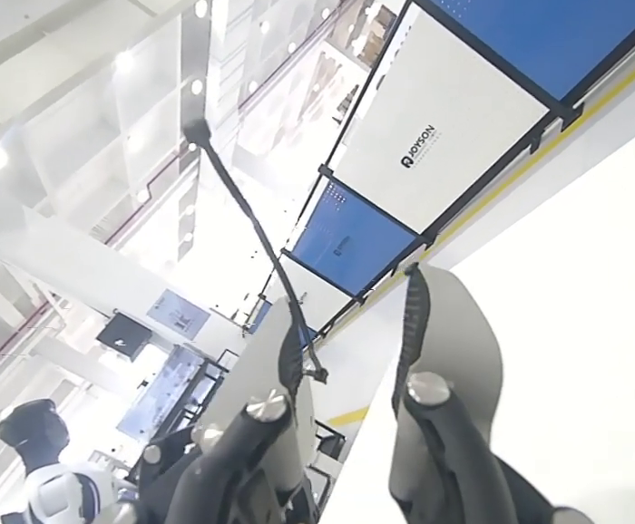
**Question:** How far off is the point at <134, 427> from whoever took this picture? Measure in metres. Digits only.
**Answer:** 4.62

**Question:** camera to the point at <473, 63> distance pls
Measure in metres. Digits only.
**Answer:** 2.21

**Question:** Who's farther from the camera here, the point at <491, 156> or the point at <571, 196>?
**Answer:** point at <491, 156>

**Question:** In this photo, does the point at <494, 307> lie less than 1 m from the point the shot was taken from? Yes or no?
**Answer:** Yes

**Question:** Please give distance of the point at <262, 116> from the point at <473, 63>. Measure in metres. Digits only.
**Answer:** 5.63

**Question:** Estimate depth: the point at <262, 116>. Measure in metres. Digits only.
**Answer:** 7.40

**Question:** Any idea how far the point at <494, 307> is from the point at <491, 156>? Measure in metres. Digits only.
**Answer:** 2.31

